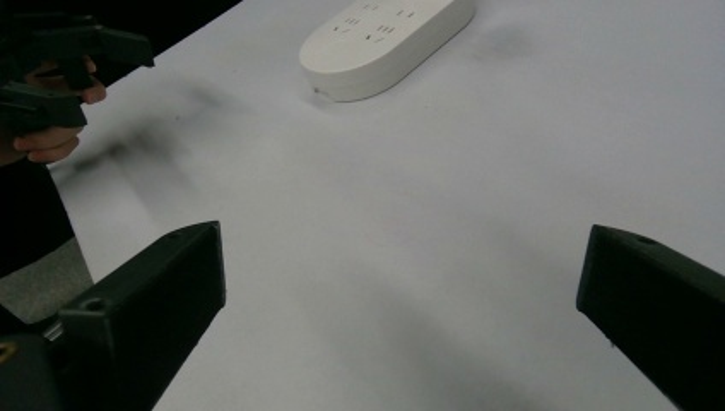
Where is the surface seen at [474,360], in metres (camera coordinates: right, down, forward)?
(0.050, 0.069, 0.164)

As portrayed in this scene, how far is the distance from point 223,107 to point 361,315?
0.27 meters

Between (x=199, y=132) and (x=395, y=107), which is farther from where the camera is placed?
(x=199, y=132)

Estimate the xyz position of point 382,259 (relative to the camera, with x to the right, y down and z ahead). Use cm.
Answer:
(1.1, 3.0, 21.0)

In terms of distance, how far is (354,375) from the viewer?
0.18m

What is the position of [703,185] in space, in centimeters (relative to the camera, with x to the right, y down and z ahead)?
(16.5, -0.9, 17.8)

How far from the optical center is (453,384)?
0.526ft

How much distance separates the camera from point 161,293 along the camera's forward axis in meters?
0.07

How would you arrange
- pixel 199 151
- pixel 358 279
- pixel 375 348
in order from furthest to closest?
pixel 199 151
pixel 358 279
pixel 375 348

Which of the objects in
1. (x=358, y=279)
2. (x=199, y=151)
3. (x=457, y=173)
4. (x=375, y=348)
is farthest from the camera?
(x=199, y=151)

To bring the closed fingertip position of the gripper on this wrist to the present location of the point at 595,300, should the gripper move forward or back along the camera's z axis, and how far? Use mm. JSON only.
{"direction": "back", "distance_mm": 27}

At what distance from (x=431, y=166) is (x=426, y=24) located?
0.13 meters

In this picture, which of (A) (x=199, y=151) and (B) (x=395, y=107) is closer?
(B) (x=395, y=107)

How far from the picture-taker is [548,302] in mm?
169

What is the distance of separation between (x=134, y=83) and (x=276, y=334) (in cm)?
43.8

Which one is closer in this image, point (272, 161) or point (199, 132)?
point (272, 161)

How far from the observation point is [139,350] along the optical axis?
2.47 inches

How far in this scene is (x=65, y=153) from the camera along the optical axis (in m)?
0.33

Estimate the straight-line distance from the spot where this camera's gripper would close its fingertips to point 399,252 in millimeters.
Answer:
99

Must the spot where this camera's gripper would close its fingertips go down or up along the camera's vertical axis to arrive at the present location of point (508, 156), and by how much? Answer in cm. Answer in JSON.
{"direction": "up", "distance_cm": 3.6}

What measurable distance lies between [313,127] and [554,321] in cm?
22.0

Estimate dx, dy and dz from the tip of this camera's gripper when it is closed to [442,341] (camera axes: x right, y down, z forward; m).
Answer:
(0.028, 0.057, 0.060)

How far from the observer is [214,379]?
0.20 m

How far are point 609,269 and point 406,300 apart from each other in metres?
0.12

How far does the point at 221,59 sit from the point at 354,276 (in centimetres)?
35.8

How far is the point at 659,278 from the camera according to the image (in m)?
0.07

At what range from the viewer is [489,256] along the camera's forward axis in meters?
0.19
